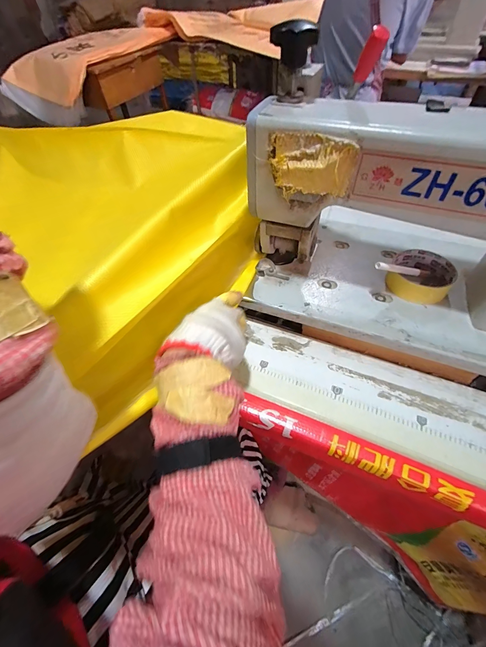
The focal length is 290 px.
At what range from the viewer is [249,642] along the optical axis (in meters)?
0.160

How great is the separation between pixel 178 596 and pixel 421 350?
33.4 cm

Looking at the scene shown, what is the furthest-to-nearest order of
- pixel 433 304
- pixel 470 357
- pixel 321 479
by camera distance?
pixel 321 479 > pixel 433 304 > pixel 470 357

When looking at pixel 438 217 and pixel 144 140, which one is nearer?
pixel 438 217

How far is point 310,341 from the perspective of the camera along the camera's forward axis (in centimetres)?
41.9

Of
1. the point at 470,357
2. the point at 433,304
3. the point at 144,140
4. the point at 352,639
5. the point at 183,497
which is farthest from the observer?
the point at 352,639

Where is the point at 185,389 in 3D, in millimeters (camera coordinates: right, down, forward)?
(-48, 55, 239)

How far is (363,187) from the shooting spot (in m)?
0.296

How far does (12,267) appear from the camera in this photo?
13.1cm

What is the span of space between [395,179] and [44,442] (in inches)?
13.66

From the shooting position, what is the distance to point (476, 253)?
42.3cm

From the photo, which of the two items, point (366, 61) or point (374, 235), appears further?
point (374, 235)

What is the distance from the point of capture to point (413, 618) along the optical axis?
76.6 cm

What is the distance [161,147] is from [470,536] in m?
0.752

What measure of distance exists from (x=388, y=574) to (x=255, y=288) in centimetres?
95.6

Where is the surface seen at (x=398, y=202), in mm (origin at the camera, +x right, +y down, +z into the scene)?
(160, -124, 294)

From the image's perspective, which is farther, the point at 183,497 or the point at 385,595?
the point at 385,595

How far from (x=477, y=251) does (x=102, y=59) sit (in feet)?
6.364

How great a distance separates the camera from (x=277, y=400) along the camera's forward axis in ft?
1.192

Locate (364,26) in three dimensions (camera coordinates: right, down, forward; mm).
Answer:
(445, -1088, 1050)

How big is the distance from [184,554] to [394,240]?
0.506 metres

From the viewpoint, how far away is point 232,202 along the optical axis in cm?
38.6

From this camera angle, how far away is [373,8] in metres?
1.008
